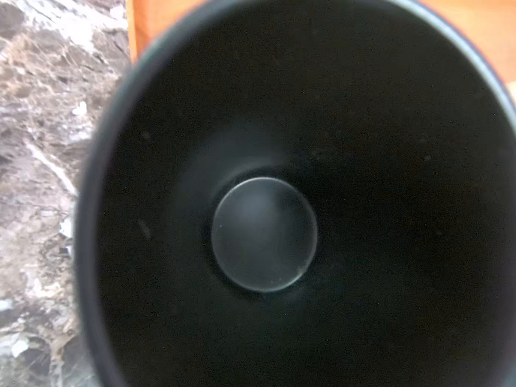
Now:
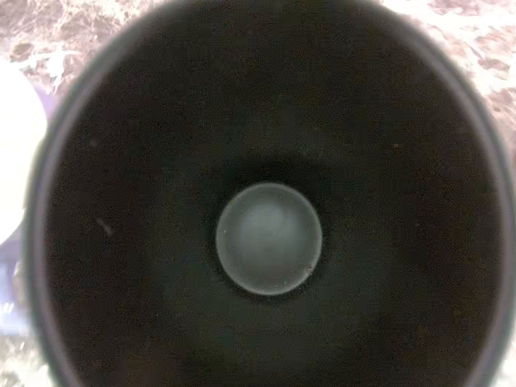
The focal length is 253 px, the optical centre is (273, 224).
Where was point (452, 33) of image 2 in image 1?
out of view
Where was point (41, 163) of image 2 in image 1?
moved
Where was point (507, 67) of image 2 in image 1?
out of view
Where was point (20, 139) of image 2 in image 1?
out of view
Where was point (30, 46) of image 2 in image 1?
out of view
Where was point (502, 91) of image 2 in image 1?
out of view
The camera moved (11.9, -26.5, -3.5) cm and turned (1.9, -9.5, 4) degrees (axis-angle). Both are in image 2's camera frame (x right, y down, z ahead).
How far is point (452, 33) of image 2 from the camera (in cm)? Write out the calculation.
Same point in image 1: out of view, so can't triangulate
Depth: about 21.1 cm
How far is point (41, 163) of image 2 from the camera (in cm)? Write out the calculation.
Same point in image 1: it moved, so can't triangulate
Depth: about 4.4 cm
